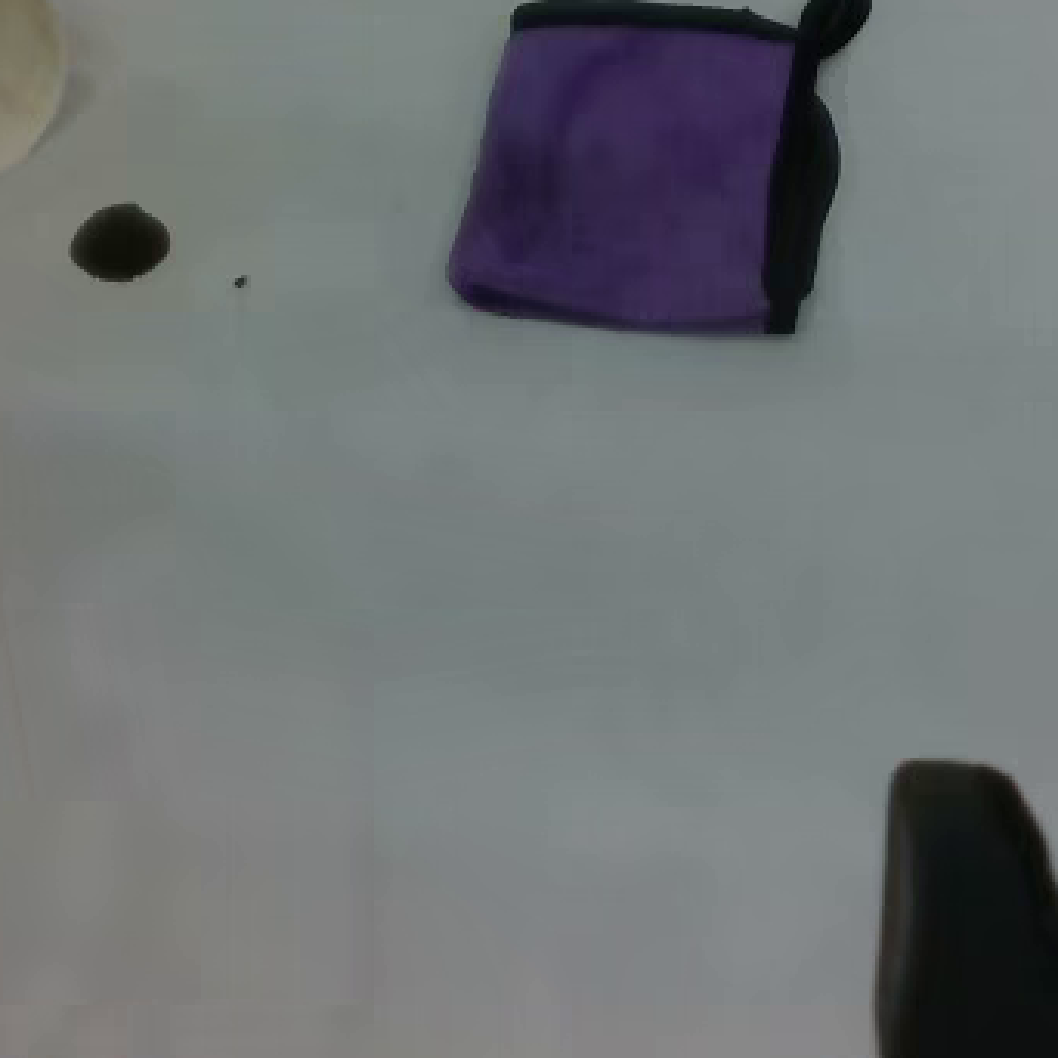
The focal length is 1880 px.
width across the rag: 11.5 cm
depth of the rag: 59.5 cm
